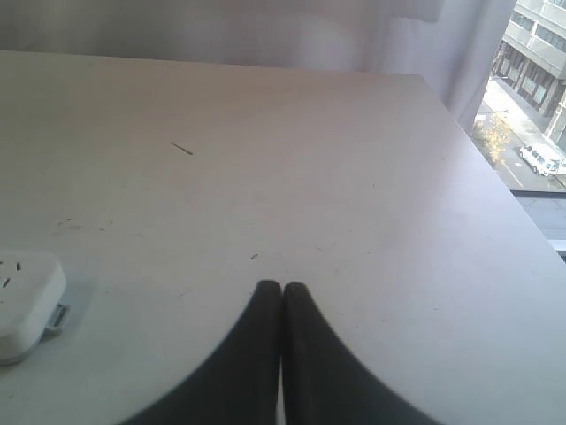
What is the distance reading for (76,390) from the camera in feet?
0.825

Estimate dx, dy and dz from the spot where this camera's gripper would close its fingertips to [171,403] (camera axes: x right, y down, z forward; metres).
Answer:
(-0.015, -0.002, -0.057)

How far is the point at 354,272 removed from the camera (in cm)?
33.5

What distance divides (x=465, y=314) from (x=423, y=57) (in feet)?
1.661

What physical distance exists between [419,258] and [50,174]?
1.138ft

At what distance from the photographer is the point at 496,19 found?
26.05 inches

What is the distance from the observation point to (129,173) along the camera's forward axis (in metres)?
0.429

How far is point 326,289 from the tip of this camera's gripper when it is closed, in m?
0.206

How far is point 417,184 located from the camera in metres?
0.436

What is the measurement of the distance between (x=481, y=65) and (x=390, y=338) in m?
0.568

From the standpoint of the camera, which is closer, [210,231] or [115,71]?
[210,231]

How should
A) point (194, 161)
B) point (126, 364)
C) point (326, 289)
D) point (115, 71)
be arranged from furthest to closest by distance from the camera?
point (115, 71) → point (194, 161) → point (326, 289) → point (126, 364)

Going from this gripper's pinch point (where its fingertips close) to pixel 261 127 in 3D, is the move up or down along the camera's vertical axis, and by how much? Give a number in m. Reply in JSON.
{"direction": "up", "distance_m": 0.109}

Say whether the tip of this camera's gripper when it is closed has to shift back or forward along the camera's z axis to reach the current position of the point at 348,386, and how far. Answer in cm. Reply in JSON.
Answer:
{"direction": "back", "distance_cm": 5.0}

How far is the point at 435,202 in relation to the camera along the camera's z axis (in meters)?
0.413

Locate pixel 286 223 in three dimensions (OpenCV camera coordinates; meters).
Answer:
(0.003, 0.028, 0.379)

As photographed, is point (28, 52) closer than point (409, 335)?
No

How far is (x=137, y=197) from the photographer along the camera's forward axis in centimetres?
40.0

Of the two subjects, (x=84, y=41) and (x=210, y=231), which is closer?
(x=210, y=231)

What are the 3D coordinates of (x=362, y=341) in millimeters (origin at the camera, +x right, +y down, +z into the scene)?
(52, 98, 286)

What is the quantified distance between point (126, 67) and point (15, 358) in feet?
1.589

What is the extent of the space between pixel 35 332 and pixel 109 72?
18.07 inches

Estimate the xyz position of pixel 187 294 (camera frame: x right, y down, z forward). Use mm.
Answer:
(-67, 73, 311)

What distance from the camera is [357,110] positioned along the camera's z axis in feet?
1.866

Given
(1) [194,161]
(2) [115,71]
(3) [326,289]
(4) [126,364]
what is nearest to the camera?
(4) [126,364]

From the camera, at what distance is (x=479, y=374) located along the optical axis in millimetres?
271

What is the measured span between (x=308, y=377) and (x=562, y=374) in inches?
10.85
